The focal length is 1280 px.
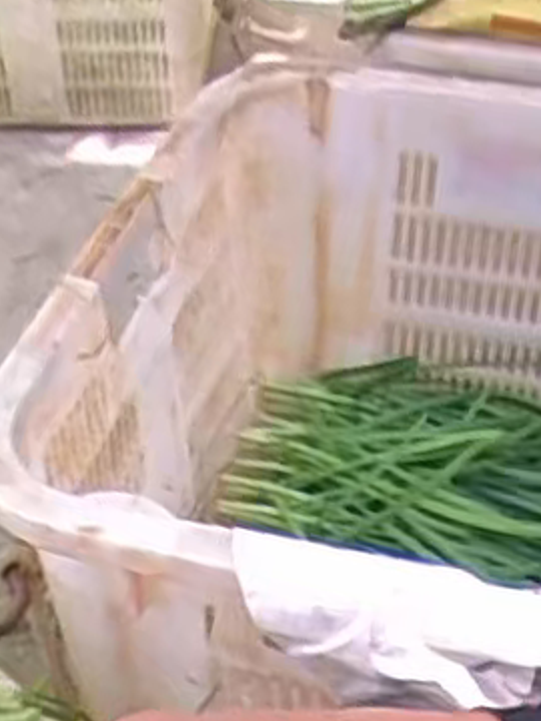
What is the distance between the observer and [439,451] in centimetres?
94.7

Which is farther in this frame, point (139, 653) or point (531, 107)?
point (531, 107)

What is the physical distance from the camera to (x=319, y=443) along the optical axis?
3.062 feet

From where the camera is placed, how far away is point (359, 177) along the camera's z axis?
94.2 cm

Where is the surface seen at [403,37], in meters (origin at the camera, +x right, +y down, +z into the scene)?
(0.099, -0.239, 0.954)

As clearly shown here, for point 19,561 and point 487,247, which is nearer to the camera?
point 19,561

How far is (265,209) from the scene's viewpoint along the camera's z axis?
0.942 metres

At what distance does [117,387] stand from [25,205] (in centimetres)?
68.6

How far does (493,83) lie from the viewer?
91.4 centimetres

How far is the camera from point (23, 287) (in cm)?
133.1

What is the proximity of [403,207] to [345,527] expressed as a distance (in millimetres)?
244

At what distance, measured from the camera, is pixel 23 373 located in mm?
664

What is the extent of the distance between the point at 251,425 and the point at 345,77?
0.283 m

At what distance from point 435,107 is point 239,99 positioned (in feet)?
0.453

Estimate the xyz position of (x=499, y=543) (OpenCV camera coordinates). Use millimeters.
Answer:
(164, 131, 912)

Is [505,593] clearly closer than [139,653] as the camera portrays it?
Yes

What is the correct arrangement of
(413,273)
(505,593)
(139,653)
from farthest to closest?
(413,273)
(139,653)
(505,593)

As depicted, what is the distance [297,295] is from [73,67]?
579 mm

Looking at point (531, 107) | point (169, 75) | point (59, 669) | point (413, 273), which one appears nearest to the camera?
point (59, 669)

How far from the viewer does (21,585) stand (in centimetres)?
70.4

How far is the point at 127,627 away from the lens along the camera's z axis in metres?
0.670

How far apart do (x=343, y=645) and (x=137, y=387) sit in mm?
305

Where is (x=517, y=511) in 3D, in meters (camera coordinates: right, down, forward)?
(0.181, 0.111, 0.933)
